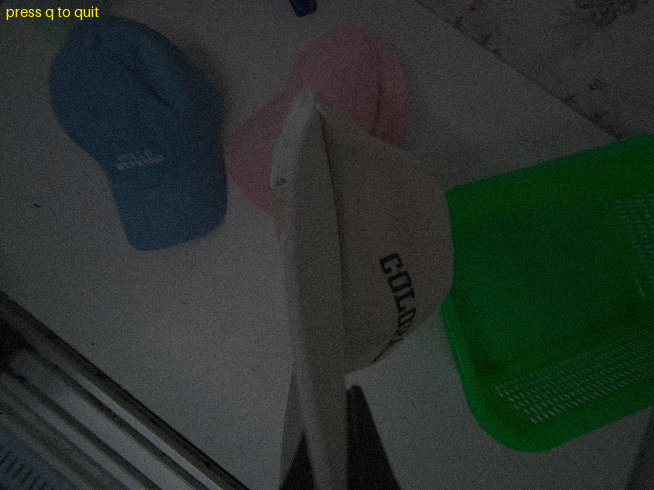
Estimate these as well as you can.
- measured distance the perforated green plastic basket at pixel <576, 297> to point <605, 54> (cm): 34.4
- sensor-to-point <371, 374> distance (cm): 36.5
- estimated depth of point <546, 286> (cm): 39.2
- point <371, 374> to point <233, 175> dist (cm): 30.5
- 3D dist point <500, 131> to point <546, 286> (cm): 23.5
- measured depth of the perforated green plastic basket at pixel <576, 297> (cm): 39.1
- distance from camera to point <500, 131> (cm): 43.5
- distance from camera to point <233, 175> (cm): 36.3
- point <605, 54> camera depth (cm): 40.0
